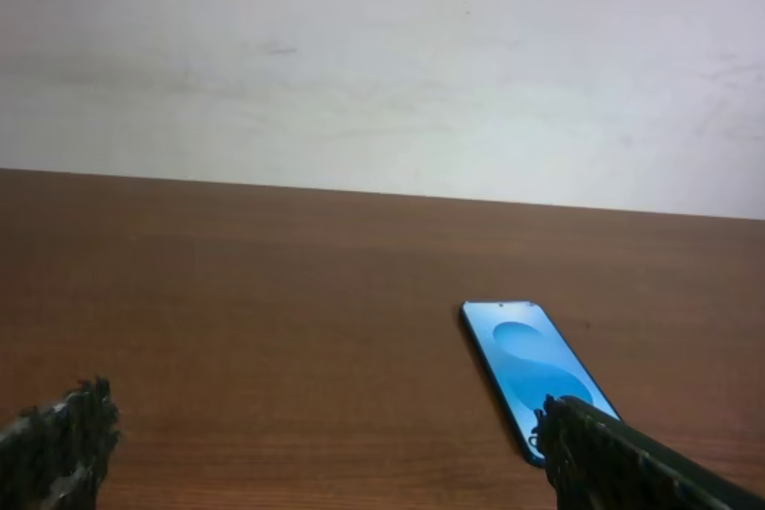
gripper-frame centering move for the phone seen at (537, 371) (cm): right 15.0; down 15.9
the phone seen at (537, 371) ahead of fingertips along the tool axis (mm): 200
